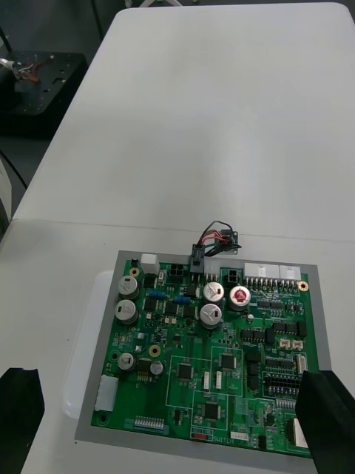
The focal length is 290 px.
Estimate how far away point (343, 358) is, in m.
0.35
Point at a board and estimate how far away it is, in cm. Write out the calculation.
Pixel: (238, 381)
Opposite edges: (109, 337), (317, 367)
Span in pixels = √((317 - 109)² + (367 - 337)²) = 210 px
Physical span ≈ 17.4 cm
Depth = focal length · physical span / span in pixels = 290 · 17.4 / 210 = 24.0 cm
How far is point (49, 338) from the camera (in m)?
0.39
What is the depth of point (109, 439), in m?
0.22
